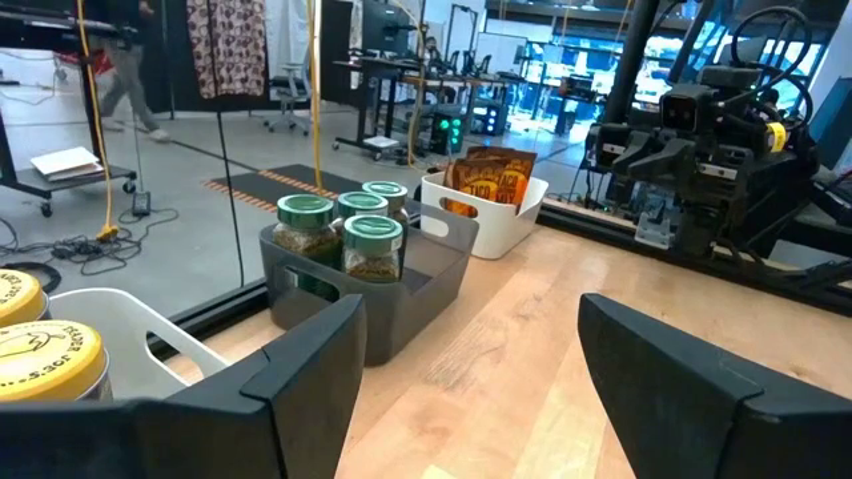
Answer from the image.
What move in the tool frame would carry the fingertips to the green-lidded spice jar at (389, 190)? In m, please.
Shift 0.050 meters left, 0.038 meters down and 0.309 meters forward.
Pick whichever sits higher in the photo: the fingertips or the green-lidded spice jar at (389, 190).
In the photo, the green-lidded spice jar at (389, 190) appears higher than the fingertips.
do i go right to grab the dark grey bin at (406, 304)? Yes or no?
No.
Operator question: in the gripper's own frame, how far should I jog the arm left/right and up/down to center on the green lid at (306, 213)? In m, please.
To center the green lid at (306, 213) on the tool axis, the gripper moves 0.105 meters left and 0.036 meters down.
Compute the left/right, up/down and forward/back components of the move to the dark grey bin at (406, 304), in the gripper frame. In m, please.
The TCP reaches the dark grey bin at (406, 304) after a tool-frame translation of 0.029 meters left, 0.108 meters down and 0.212 meters forward.
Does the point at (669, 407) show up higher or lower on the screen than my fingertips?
In the photo, the point at (669, 407) appears lower than the fingertips.
